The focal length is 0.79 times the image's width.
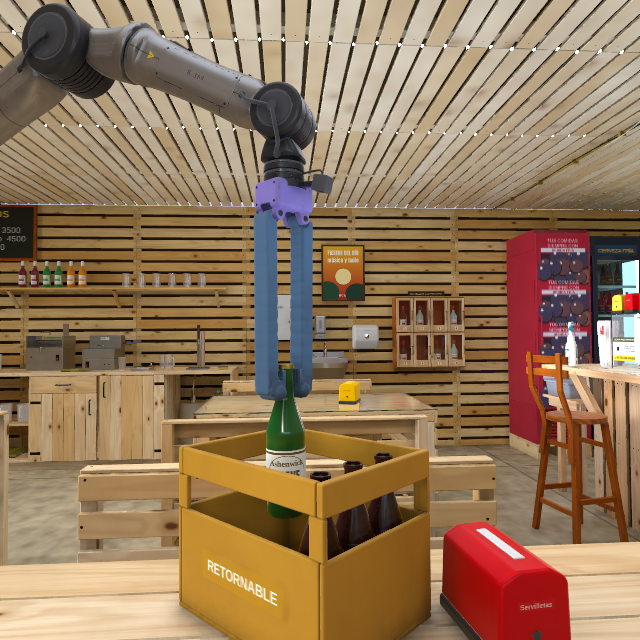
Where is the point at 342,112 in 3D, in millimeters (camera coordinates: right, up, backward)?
(136, 1258, -3090)

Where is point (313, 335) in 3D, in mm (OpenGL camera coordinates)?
(-68, -163, -5348)

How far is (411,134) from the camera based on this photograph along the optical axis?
11.955 ft

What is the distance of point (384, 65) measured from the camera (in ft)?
8.365

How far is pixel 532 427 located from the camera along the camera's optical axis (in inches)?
194.27

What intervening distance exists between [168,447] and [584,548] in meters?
1.618

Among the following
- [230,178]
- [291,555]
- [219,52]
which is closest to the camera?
[291,555]

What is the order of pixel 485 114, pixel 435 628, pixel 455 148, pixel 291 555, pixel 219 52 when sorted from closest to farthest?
pixel 291 555
pixel 435 628
pixel 219 52
pixel 485 114
pixel 455 148

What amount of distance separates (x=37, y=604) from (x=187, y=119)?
2.955 metres

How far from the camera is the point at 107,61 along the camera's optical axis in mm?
851

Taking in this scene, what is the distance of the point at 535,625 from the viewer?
61.4 centimetres

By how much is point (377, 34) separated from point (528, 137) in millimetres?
1674

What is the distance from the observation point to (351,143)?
141.44 inches

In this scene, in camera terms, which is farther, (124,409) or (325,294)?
(325,294)

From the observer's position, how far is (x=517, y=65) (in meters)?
2.558

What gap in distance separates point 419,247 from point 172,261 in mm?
2611

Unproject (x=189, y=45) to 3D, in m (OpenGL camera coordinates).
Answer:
(-0.641, 1.348, -2.502)

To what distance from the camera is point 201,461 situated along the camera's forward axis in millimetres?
736

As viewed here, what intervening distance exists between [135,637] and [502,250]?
5.487m

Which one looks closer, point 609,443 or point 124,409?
point 609,443

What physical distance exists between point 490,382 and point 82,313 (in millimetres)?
4338

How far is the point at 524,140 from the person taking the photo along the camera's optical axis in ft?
11.679

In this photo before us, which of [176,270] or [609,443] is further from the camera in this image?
[176,270]
